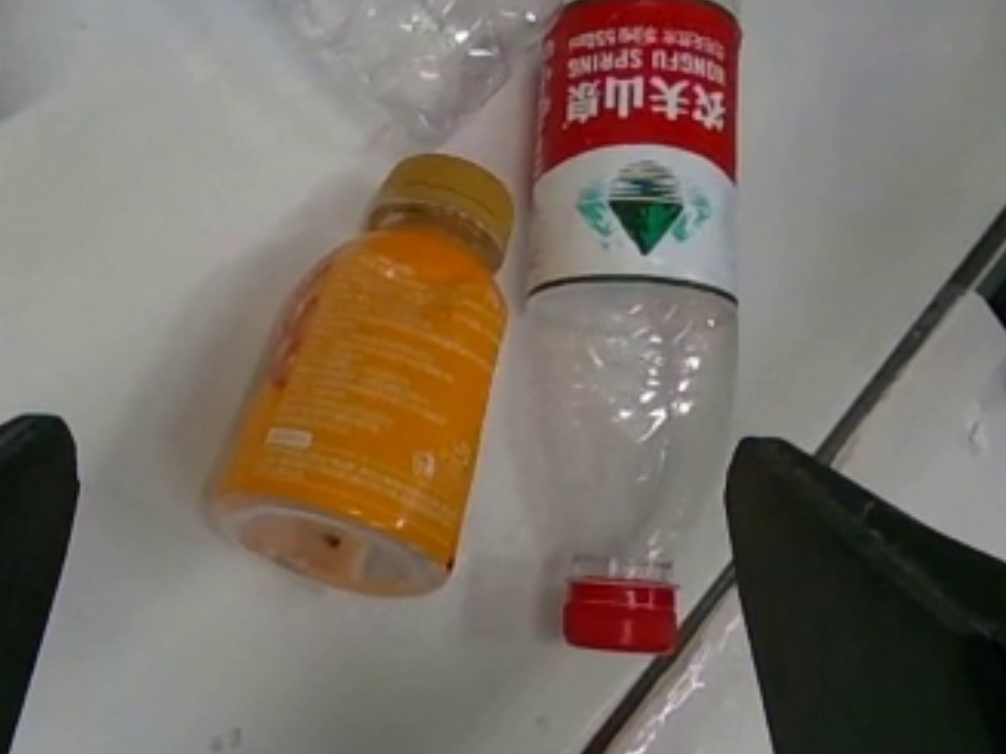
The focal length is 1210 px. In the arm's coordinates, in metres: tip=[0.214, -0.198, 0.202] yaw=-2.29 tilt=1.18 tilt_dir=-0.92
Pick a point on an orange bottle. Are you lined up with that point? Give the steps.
Orange bottle: pixel (352, 460)
Where the gripper would land if lowered vertically: (106, 542)
Gap right in the picture ≈ 0.044 m
Gap up in the picture ≈ 0.016 m
Picture right, in the arm's axes = (cos(yaw), sin(yaw)) = (cos(-2.29), sin(-2.29)) = (-0.659, -0.752)
Picture up, in the arm's axes = (-sin(yaw), cos(yaw)) = (0.752, -0.659)
Move = gap right × picture right + gap up × picture up = 0.044 × (-0.659, -0.752) + 0.016 × (0.752, -0.659) = (-0.017, -0.044) m
Goal = tip + move = (0.214, -0.198) + (-0.017, -0.044) = (0.197, -0.242) m
Distance to move = √((-0.017)² + (-0.044)²) = 0.047 m
Lined up (within 0.02 m)? 0.047 ≥ 0.02, so no
